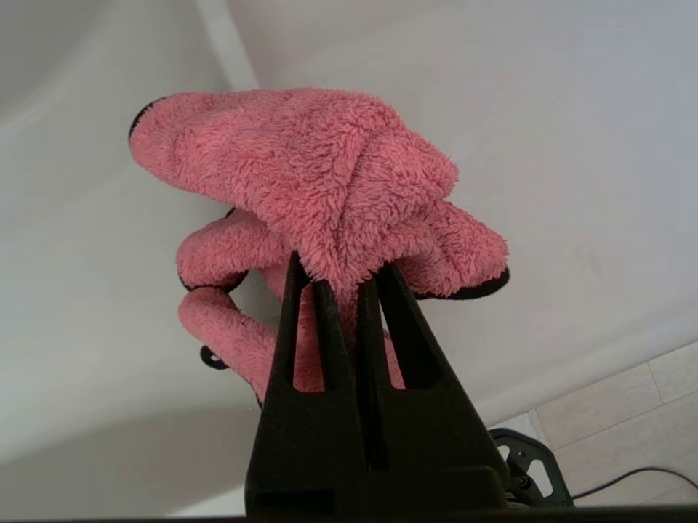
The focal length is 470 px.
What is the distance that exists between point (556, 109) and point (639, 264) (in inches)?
4.35

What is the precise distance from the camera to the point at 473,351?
1.002ft

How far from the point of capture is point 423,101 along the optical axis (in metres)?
0.296

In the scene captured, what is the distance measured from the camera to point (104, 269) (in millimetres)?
328

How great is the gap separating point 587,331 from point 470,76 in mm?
176

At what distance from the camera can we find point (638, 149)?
0.308m

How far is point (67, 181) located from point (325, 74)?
0.202 meters

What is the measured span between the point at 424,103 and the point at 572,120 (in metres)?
0.093

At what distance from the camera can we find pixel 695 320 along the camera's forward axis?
1.017 ft

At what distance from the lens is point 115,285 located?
32.7 cm

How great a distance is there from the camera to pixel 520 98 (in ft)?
0.987

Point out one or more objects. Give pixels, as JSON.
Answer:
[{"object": "towel", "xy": [320, 167]}]

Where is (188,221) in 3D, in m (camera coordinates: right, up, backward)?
(-0.110, 0.027, -0.312)

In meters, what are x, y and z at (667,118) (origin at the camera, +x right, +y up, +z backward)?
(0.197, 0.089, -0.308)

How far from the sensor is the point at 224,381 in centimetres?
32.4
